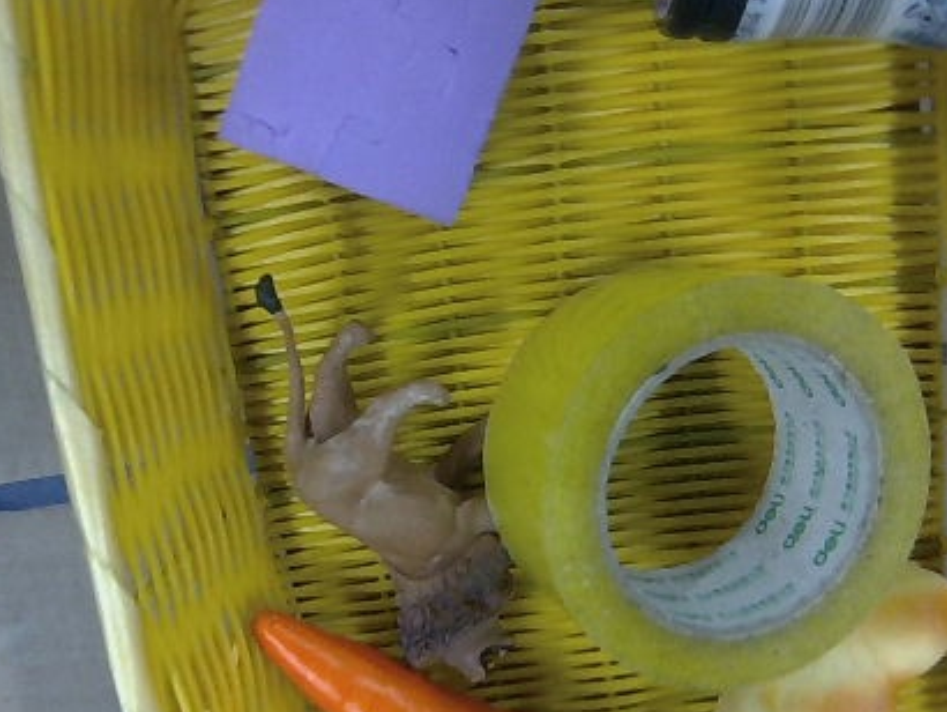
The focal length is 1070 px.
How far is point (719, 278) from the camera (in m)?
0.260
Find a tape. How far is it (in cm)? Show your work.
Position in the image: (735, 616)
Endpoints: (486, 462), (924, 498)
Apparent span = sqrt((924 - 486)**2 + (498 - 462)**2) = 439 px
Real span ~ 11.6 cm
Depth = focal length * real span / apparent span = 1070 * 11.6 / 439 = 28.3 cm
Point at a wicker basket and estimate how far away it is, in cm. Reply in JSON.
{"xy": [936, 183], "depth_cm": 31.0}
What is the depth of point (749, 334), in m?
0.266
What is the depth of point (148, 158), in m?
0.300
